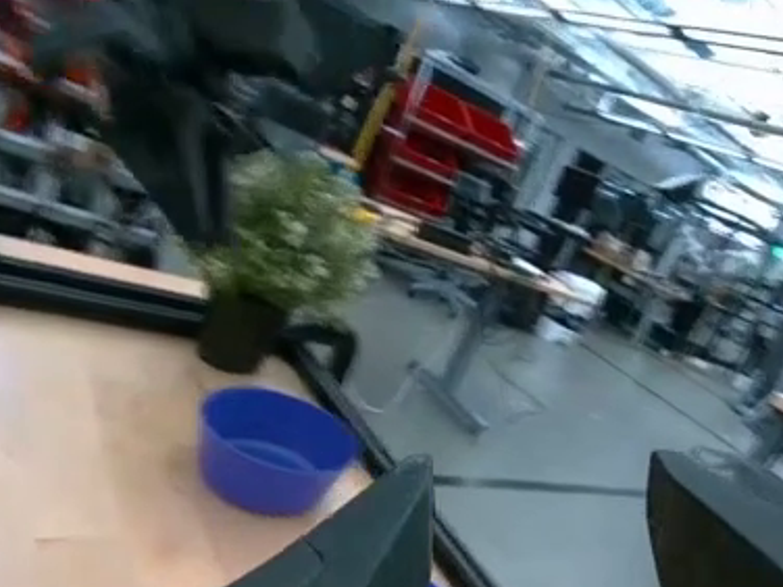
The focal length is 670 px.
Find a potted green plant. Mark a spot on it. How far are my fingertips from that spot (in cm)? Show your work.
Where the fingertips would meet: pixel (536, 474), depth ~ 10.9 cm
Potted green plant: pixel (288, 267), depth ~ 57.5 cm
Forward = object depth - fingertip depth = 57.5 - 10.9 = 46.6 cm
Right of the fingertips ~ -16.9 cm
Down from the fingertips ~ -10.0 cm
Distance = sqrt(forward**2 + right**2 + down**2) = sqrt(46.6**2 + (-16.9)**2 + (-10.0)**2) = 50.6 cm
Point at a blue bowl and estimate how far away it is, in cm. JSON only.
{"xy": [296, 440], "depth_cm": 54.6}
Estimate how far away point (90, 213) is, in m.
2.102
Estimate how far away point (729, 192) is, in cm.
547.1
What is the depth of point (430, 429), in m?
3.030
